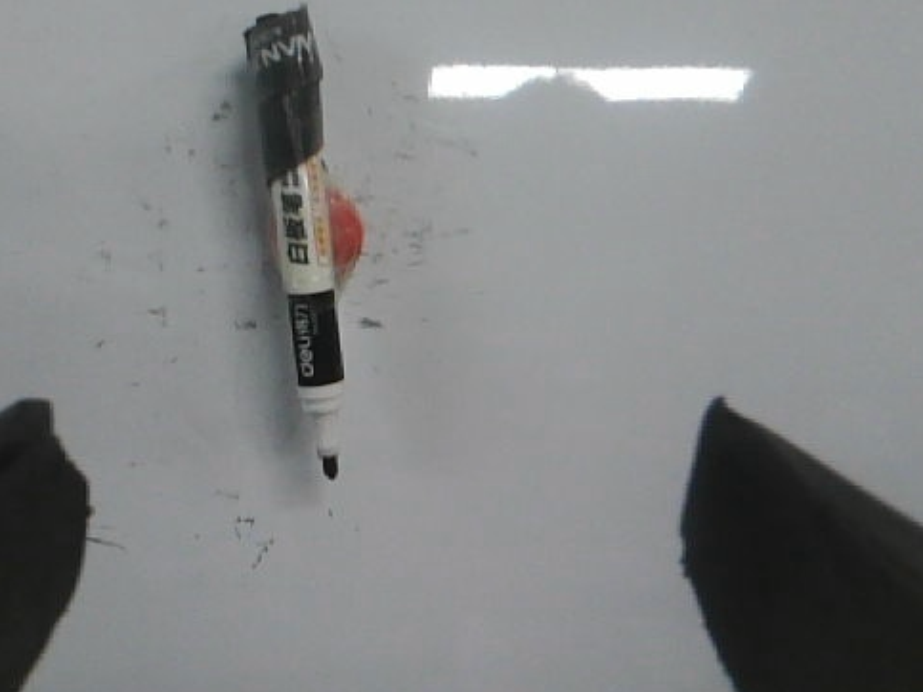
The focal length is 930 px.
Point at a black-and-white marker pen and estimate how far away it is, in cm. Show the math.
Pixel: (283, 58)
Opposite edges: (277, 14), (336, 419)
Apparent size = sqrt((336 - 277)**2 + (419 - 14)**2) = 409 px
True size ~ 12.0 cm
Distance from the camera = focal length * true size / apparent size = 930 * 12.0 / 409 = 27.3 cm
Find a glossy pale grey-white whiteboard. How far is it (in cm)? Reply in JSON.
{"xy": [23, 215], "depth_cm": 29.5}
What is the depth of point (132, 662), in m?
0.315
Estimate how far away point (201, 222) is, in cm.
29.8
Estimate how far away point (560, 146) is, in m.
0.299
